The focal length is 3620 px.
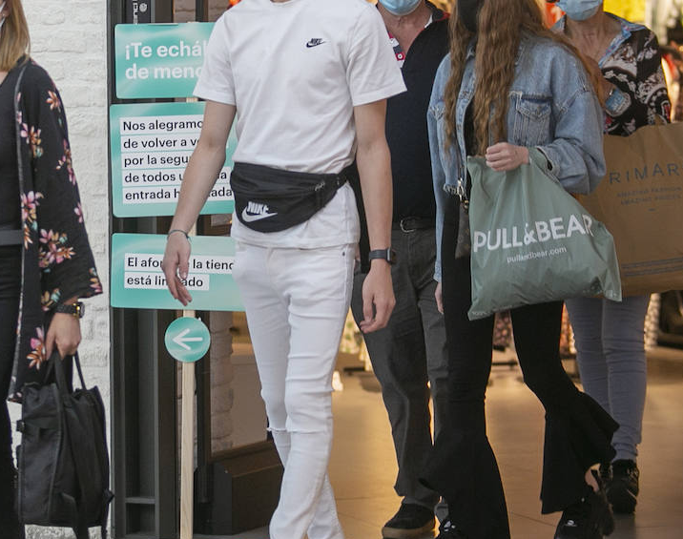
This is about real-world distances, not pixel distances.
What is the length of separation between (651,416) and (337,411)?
1289 millimetres

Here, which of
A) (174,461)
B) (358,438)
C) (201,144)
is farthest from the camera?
(358,438)

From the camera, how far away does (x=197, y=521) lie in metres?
9.69

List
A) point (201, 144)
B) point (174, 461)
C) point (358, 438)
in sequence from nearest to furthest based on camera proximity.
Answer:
point (201, 144), point (174, 461), point (358, 438)

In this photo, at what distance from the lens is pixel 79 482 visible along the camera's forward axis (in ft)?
24.0

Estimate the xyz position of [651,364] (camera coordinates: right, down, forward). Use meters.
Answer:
(1.38, 0.43, 16.18)

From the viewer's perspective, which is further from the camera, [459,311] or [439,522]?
[439,522]

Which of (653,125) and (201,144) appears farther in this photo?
(653,125)

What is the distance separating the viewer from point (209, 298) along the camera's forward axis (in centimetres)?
905

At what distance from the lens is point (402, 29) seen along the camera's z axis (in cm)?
944

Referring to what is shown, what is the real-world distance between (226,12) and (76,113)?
64.4 inches

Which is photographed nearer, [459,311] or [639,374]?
[459,311]

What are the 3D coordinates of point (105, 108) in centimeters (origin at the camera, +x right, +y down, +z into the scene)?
(-62, -42, 949)

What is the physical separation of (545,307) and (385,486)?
272cm

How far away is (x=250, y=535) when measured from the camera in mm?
9631

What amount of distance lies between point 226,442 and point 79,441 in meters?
2.78

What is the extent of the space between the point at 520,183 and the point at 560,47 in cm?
43

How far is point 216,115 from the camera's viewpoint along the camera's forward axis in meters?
7.98

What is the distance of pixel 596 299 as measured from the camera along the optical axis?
10070 millimetres

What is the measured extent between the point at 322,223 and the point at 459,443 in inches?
35.2

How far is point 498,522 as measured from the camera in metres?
8.40

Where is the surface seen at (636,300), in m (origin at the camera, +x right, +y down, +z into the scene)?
(0.81, 0.08, 9.91)

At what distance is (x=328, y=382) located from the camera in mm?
7708
